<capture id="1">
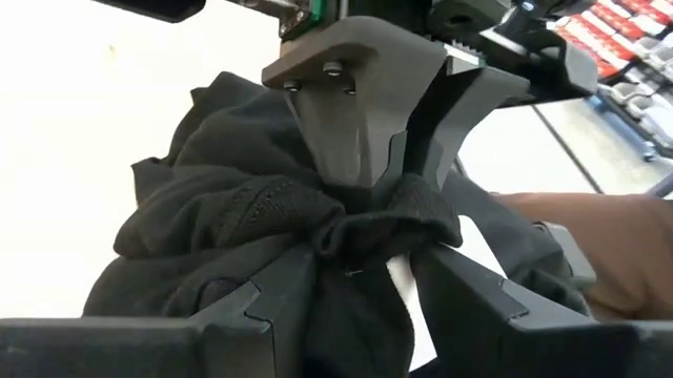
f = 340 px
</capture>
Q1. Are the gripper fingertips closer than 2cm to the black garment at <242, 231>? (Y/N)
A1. N

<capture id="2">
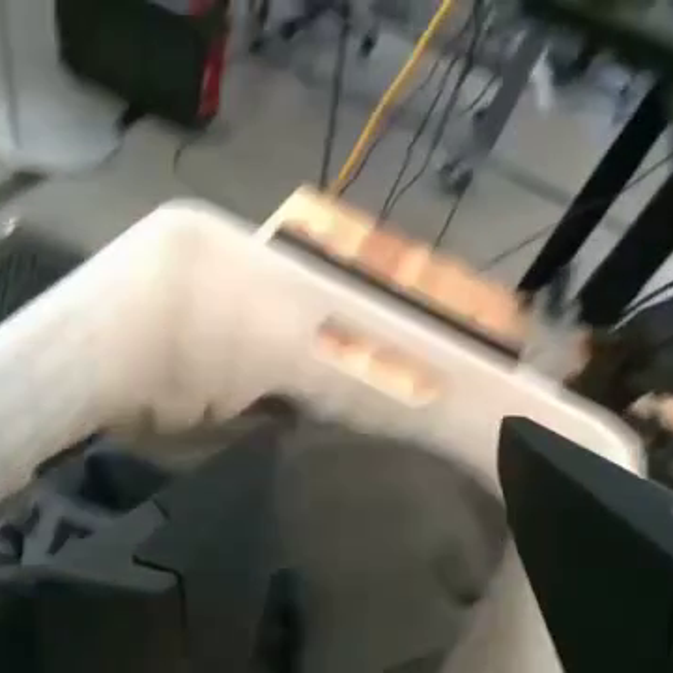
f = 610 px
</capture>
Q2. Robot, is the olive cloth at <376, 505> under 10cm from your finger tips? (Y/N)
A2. N

